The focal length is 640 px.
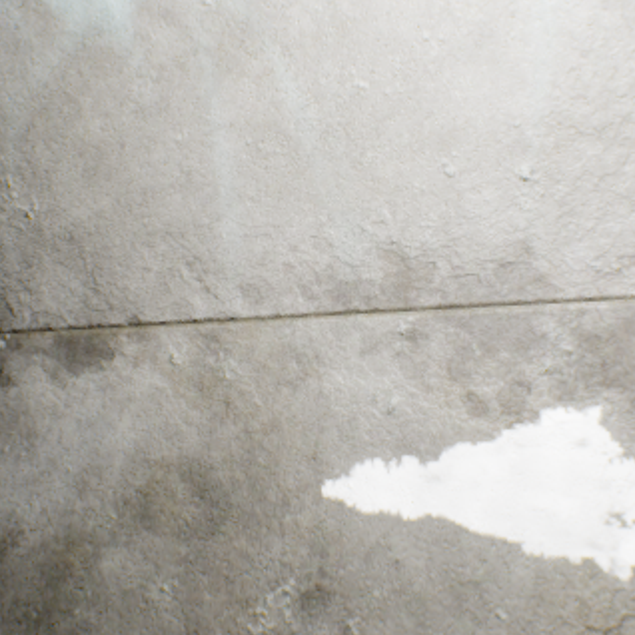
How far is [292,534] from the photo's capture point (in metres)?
1.73

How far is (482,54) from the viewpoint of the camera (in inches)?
64.9

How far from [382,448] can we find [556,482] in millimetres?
436

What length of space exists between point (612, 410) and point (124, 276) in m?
1.43

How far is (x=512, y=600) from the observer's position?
5.08 ft

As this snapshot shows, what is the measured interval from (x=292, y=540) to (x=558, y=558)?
2.15 feet

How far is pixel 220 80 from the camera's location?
6.04ft

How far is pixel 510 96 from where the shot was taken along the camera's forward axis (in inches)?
65.1

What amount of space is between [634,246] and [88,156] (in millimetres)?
1612

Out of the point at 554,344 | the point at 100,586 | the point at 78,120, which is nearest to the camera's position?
the point at 554,344

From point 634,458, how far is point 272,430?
3.03ft

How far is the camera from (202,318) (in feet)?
6.28

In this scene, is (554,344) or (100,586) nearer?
(554,344)

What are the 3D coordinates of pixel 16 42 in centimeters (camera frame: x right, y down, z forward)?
(-93, -86, 196)

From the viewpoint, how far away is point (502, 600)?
61.2 inches

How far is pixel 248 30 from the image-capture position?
178cm

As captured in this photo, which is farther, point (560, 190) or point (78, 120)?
point (78, 120)

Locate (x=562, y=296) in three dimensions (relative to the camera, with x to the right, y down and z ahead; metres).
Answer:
(0.64, -0.06, 1.65)

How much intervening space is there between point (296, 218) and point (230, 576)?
98 centimetres

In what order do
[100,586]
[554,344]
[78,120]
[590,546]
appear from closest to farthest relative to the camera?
[590,546], [554,344], [100,586], [78,120]

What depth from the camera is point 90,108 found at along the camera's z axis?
1.96m

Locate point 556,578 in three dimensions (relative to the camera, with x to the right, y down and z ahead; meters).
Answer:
(0.56, 0.60, 1.53)
